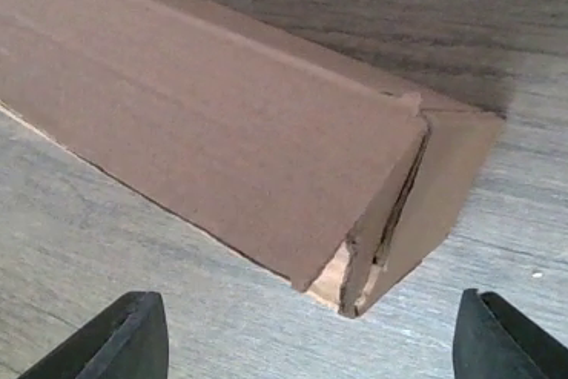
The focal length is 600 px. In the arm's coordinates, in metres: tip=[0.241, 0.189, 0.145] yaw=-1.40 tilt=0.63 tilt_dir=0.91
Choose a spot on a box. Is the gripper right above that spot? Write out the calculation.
Box: pixel (323, 164)
Going straight down, the gripper lands at: (393, 267)
Gap right in the picture ≈ -0.007 m
Gap up in the picture ≈ 0.024 m
Picture right, in the arm's axes = (cos(yaw), sin(yaw)) = (cos(-1.40), sin(-1.40)) = (0.170, -0.985)
Picture up, in the arm's axes = (-sin(yaw), cos(yaw)) = (0.985, 0.170)
Move = gap right × picture right + gap up × picture up = -0.007 × (0.170, -0.985) + 0.024 × (0.985, 0.170) = (0.022, 0.011) m
New position = tip + move = (0.241, 0.189) + (0.022, 0.011) = (0.263, 0.200) m
Distance to move = √(0.022² + 0.011²) = 0.025 m
Lined up (within 0.02 m)? 0.025 ≥ 0.02, so no
